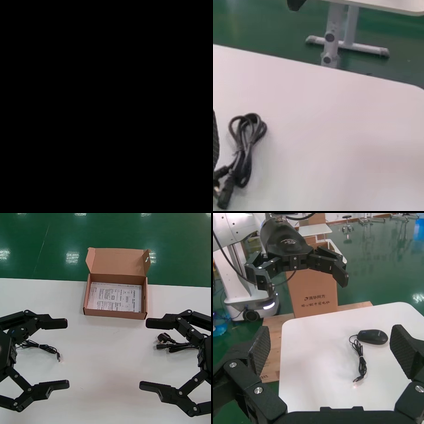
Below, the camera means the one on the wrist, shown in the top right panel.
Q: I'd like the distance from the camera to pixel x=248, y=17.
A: 2.8 meters
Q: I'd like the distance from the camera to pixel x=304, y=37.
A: 2.6 meters
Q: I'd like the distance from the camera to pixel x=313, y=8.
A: 3.0 meters
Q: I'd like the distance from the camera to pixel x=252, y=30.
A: 2.6 meters
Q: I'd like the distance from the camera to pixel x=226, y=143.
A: 0.7 meters
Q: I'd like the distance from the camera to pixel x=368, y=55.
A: 2.5 meters
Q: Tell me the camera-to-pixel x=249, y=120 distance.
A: 0.7 meters
